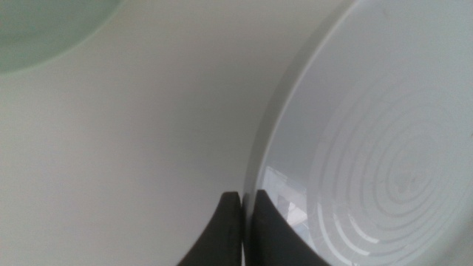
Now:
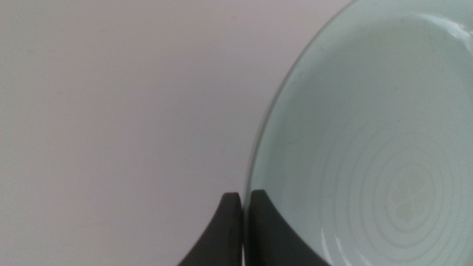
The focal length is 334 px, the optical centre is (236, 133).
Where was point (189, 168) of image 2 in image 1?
[190, 166]
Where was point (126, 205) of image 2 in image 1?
[97, 214]
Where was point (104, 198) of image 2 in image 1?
[65, 204]
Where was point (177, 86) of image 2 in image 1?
[172, 33]
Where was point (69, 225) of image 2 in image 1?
[20, 238]
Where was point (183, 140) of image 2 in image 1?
[182, 123]
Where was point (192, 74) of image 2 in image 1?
[199, 11]
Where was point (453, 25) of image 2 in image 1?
out of view
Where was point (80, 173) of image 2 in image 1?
[27, 169]
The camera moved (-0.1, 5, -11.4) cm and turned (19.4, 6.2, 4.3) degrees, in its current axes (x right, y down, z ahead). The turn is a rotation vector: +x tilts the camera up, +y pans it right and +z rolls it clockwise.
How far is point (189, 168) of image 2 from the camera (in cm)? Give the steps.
In image 1: (190, 166)
Lens distortion: small
With the camera's turn undone = (190, 166) rotated by (-19.4, -6.2, -4.3) degrees = (153, 297)
Shift in y = 297 - 168 = 129 px
Pixels from centre = 297 - 133 = 164 px
Depth = (focal length * move down - pixels from centre * move ahead) / shift = (334 * 5 - 164 * (-11.4)) / 129 = (1670 - (-1869.6)) / 129 = 3539.6 / 129 = 27.4 cm
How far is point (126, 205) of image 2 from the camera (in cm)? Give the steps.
In image 1: (97, 214)
Lens distortion: small
With the camera's turn undone = (97, 214) rotated by (-19.4, -6.2, -4.3) degrees = (36, 375)
Shift in y = 375 - 205 = 170 px
Pixels from centre = 375 - 133 = 242 px
Depth = (focal length * move down - pixels from centre * move ahead) / shift = (334 * 5 - 242 * (-11.4)) / 170 = (1670 - (-2758.8)) / 170 = 4428.8 / 170 = 26.1 cm
